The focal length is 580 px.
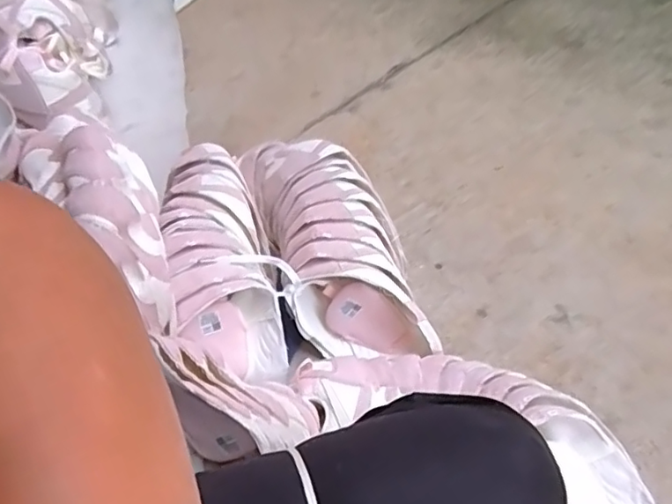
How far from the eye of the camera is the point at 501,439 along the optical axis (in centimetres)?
33.7

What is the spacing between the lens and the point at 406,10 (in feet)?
4.117

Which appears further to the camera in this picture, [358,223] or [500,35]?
[500,35]

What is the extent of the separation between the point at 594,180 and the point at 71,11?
916 mm

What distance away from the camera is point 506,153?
1026 millimetres

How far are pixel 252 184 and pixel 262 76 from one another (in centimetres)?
34.2

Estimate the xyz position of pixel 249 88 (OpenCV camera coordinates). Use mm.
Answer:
(-161, -304, 1086)

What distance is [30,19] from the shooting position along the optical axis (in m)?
0.906

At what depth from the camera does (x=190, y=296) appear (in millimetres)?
681

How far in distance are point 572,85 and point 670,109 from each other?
0.616 feet

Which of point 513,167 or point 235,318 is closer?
point 235,318

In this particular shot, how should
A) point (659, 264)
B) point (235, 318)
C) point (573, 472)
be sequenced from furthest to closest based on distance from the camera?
1. point (659, 264)
2. point (235, 318)
3. point (573, 472)

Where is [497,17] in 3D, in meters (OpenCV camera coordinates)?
(0.349, -0.508, 1.262)

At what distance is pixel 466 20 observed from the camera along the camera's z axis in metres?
1.248

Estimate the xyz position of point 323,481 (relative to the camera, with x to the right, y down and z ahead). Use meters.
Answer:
(-0.007, 0.126, 0.319)

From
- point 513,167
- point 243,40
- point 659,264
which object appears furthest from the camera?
point 243,40

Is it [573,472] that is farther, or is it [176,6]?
[176,6]

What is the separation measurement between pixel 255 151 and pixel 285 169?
0.087 meters

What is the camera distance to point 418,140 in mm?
1040

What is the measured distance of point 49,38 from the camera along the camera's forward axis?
94.0 cm

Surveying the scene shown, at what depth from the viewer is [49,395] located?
15.2 centimetres

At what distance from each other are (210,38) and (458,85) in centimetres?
51.7

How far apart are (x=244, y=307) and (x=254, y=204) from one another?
16.4 centimetres
